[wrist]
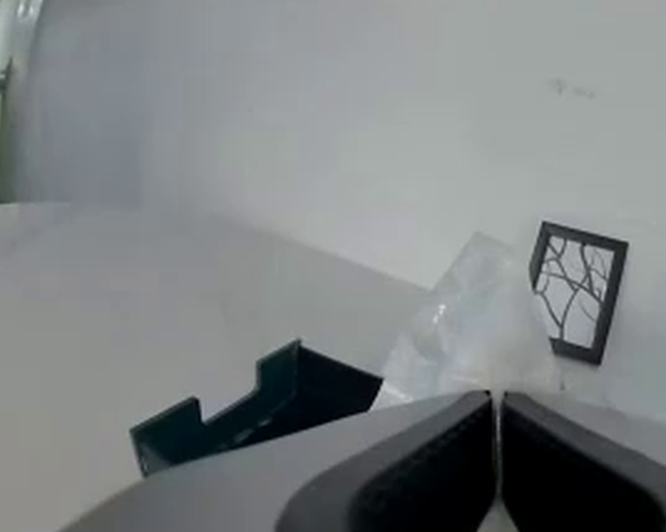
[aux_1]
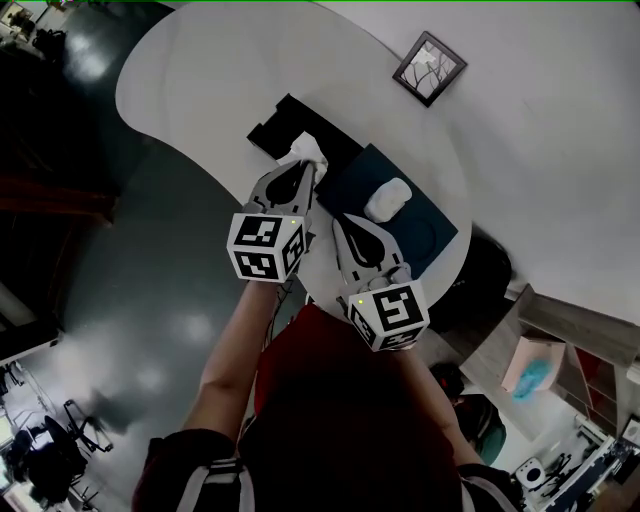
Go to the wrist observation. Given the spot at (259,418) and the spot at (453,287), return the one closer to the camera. spot at (453,287)
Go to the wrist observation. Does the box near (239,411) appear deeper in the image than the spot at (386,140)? No.
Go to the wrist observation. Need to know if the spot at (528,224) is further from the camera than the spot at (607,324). Yes.
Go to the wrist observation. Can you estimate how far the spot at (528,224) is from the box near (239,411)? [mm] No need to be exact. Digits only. 374
